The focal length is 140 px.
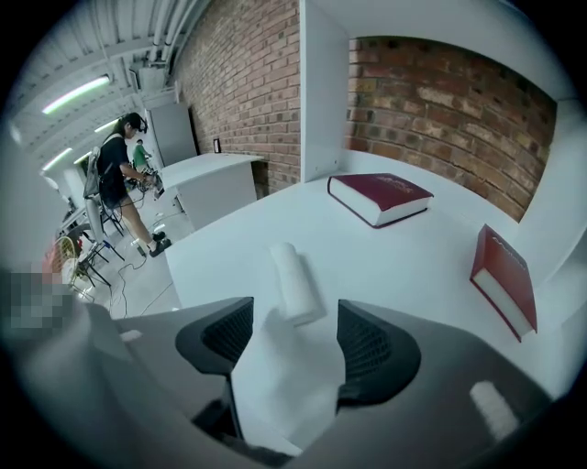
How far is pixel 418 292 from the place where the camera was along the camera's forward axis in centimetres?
12.8

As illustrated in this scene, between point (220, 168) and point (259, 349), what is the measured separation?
2.701ft

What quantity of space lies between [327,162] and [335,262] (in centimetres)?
37.5

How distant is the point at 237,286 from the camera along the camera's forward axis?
0.474 feet

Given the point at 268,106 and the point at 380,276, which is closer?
the point at 380,276

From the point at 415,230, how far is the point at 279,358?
0.295m

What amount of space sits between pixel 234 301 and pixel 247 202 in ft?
3.048

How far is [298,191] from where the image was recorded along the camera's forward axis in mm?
335

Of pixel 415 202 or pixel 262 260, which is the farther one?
pixel 415 202

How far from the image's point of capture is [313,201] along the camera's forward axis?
0.293 metres

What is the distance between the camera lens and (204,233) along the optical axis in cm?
21.7

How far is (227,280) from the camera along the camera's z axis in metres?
0.149

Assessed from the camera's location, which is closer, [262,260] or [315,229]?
[262,260]

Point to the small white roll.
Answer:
[295,270]

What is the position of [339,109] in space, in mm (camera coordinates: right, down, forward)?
(138, -389, 338)

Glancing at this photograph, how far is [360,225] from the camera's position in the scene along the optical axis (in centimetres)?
22.7

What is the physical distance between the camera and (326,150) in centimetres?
38.4

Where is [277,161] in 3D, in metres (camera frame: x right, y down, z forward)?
(-0.114, -0.451, 0.809)
